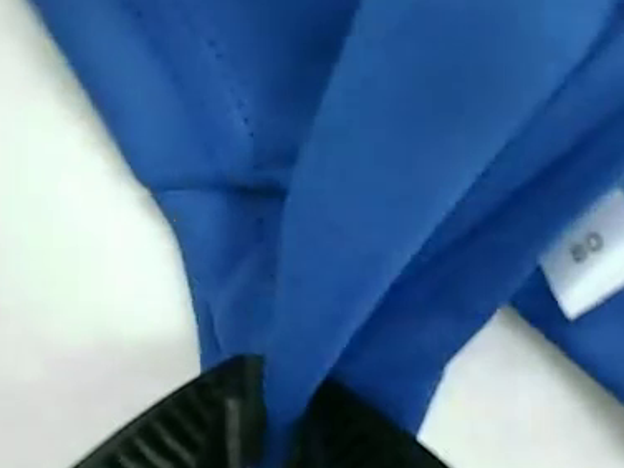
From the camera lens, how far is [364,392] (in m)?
0.127

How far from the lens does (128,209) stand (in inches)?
5.14

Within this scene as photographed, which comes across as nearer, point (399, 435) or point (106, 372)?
point (399, 435)

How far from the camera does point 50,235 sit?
13.4 cm

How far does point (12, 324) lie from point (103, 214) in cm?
3.0

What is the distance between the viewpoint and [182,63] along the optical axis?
0.120 m

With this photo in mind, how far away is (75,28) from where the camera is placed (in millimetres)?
122

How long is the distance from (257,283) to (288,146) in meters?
0.023

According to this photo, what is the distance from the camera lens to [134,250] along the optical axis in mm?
133

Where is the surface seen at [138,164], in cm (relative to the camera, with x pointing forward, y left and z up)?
(12.5, 2.9, 1.1)

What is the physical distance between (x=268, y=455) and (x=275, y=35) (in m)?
0.068

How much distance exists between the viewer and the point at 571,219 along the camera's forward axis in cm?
11.2

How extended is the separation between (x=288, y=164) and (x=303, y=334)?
0.027 m

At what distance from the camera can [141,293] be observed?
0.441ft

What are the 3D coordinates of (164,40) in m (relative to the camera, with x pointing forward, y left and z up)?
(0.120, 0.023, 0.031)

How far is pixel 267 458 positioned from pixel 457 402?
1.36 inches

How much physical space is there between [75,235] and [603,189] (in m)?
0.088

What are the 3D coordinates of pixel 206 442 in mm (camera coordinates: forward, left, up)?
(107, 15, -30)

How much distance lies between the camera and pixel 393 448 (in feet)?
0.350
